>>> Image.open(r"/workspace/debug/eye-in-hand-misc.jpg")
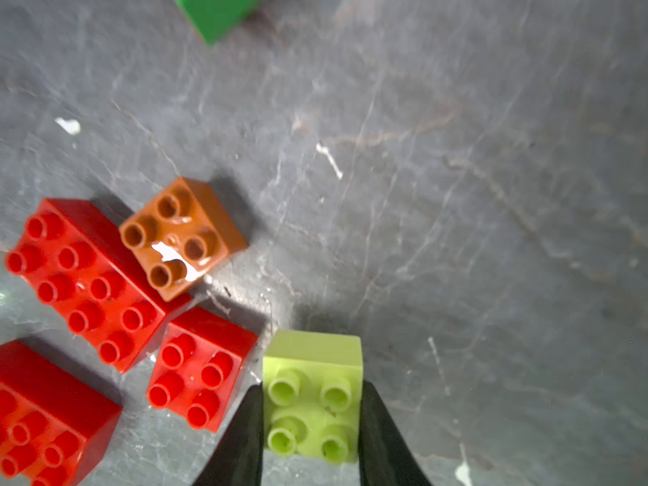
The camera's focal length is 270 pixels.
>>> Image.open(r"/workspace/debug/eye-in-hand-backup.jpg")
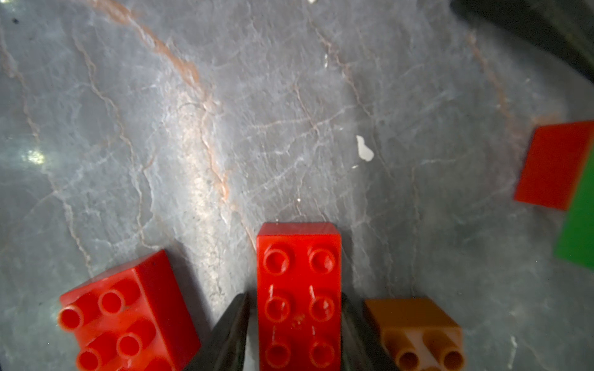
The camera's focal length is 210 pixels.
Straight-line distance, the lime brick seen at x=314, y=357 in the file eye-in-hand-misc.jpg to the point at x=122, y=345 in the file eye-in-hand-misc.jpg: 74 millimeters.
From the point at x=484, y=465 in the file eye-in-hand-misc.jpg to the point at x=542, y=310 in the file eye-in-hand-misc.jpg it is 64 millimeters.
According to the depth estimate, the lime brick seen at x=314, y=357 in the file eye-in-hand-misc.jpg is 85 millimeters from the camera.
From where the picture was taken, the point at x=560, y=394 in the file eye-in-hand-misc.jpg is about 110 millimeters away.
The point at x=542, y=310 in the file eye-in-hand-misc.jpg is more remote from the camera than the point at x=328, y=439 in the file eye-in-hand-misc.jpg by 25 millimeters.
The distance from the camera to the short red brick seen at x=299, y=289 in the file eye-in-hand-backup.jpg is 77 millimeters.
